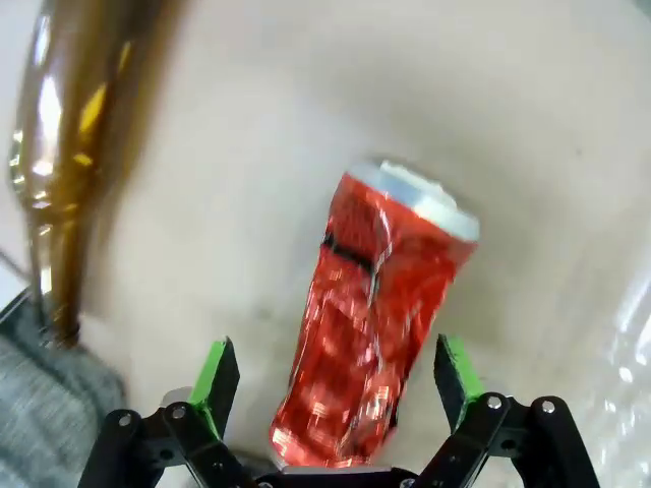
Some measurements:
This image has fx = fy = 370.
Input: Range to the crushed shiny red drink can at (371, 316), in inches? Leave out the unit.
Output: 4.7
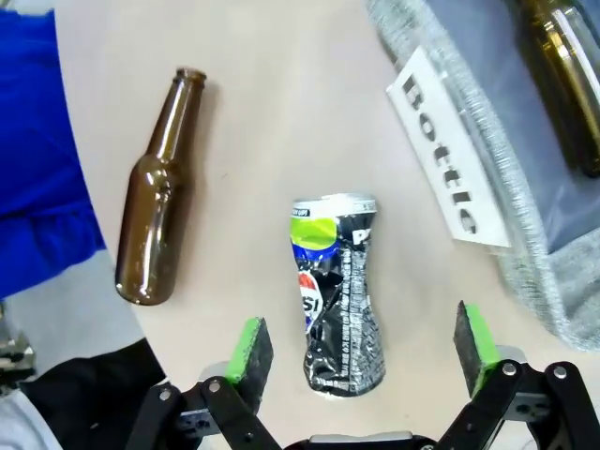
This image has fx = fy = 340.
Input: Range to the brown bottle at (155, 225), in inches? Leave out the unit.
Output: 9.5
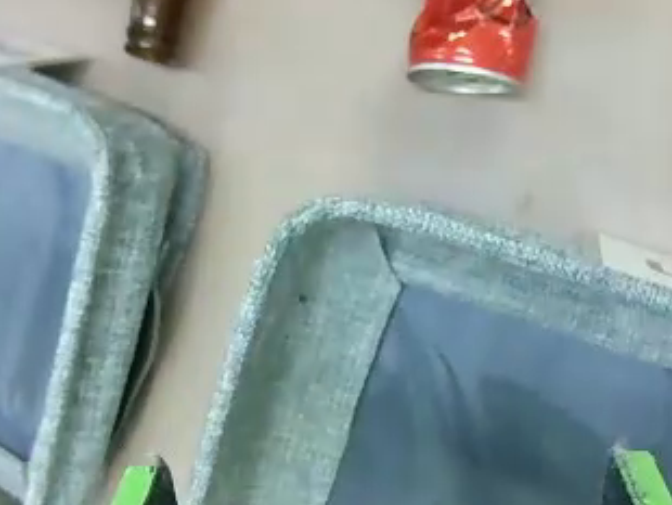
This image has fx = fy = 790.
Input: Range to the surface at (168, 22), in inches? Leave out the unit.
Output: 13.9
